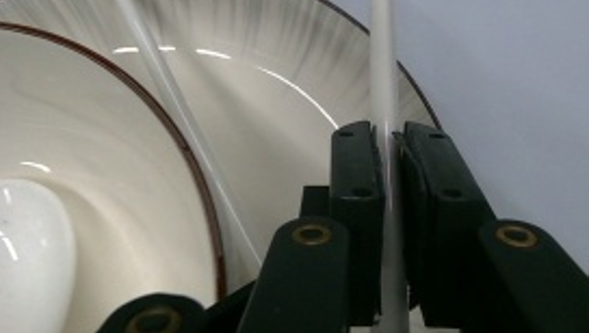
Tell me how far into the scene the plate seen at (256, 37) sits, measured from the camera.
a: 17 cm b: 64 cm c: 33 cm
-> a: 17 cm
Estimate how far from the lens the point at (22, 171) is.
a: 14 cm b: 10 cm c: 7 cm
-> a: 14 cm
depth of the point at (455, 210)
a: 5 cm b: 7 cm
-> b: 7 cm
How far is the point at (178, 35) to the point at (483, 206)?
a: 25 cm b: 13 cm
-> b: 13 cm
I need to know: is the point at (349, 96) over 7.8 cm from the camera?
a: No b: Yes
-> b: Yes
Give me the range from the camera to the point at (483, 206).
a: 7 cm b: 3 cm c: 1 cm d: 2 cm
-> a: 7 cm
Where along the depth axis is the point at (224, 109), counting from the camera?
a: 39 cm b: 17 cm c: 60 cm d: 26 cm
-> b: 17 cm
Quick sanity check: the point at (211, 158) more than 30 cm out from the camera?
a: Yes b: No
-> b: No
